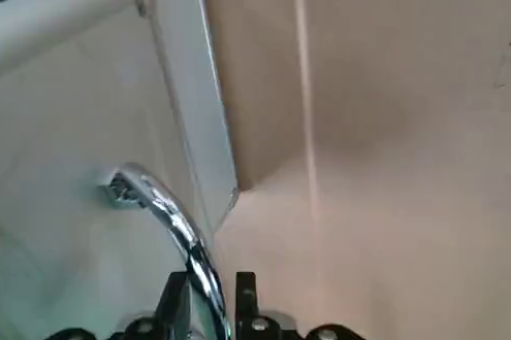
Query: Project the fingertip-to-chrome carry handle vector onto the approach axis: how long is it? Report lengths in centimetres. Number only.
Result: 1.2
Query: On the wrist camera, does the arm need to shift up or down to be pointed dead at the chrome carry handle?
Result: up
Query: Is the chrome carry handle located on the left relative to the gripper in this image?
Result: yes
